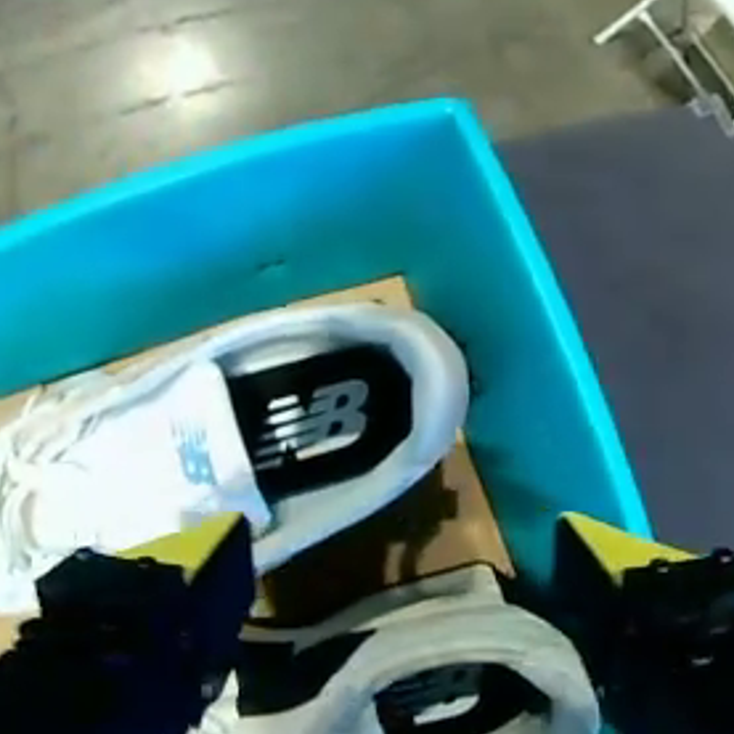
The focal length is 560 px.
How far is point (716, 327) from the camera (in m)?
0.36
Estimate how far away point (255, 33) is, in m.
1.23
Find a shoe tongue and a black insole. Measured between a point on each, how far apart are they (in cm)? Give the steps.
Shoe tongue: pixel (162, 465), depth ≈ 16.0 cm
Black insole: pixel (321, 417), depth ≈ 18.4 cm
Gap across the image ≈ 5.0 cm
Depth gap = 18.4 - 16.0 = 2.4 cm
Distance = sqrt(gap across the image^2 + depth gap^2) = sqrt(5.0^2 + 2.4^2) = 5.5 cm
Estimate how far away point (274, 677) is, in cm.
19.1
